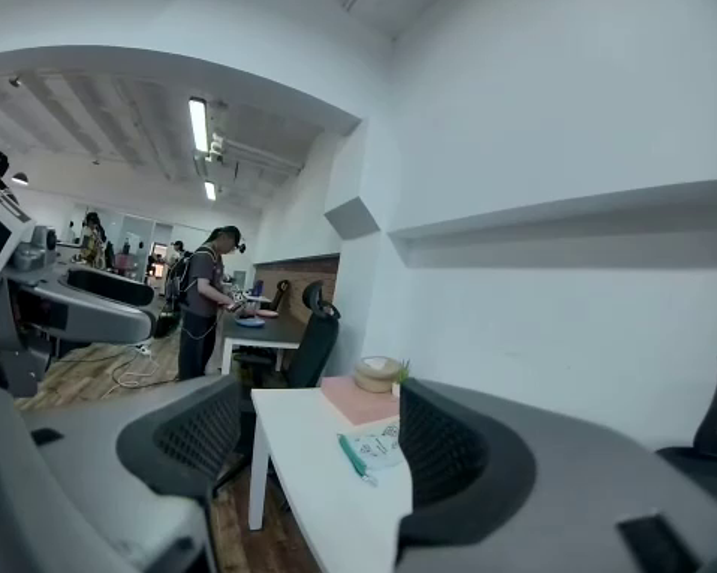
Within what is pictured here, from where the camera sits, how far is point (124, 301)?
0.17m

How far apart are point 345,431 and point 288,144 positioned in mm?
3479

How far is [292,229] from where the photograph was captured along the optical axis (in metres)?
2.73

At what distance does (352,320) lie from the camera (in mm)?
1188

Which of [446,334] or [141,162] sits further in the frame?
[141,162]

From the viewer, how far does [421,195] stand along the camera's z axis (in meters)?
0.91

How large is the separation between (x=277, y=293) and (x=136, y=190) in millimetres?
4403

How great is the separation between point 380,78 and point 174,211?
16.625ft

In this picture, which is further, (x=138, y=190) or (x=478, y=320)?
(x=138, y=190)

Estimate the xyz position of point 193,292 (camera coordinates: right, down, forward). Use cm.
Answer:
(-130.3, 6.8, 151.7)

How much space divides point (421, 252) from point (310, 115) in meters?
1.01

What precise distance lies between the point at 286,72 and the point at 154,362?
2878 millimetres

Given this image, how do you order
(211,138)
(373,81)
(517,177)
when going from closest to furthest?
(517,177) → (373,81) → (211,138)

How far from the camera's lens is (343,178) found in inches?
46.59

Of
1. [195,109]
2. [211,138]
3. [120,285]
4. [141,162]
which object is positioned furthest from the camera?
[141,162]

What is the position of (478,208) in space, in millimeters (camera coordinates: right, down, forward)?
(399, -247, 688)

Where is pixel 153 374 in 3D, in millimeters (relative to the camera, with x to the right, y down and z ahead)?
(-1949, 920, 1605)

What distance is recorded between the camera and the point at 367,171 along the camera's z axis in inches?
40.40

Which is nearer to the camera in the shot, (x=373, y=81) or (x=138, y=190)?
(x=373, y=81)

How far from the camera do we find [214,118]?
2083 millimetres

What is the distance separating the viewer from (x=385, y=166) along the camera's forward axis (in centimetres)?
107.7

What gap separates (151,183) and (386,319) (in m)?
5.83

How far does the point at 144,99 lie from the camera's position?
1.70 metres
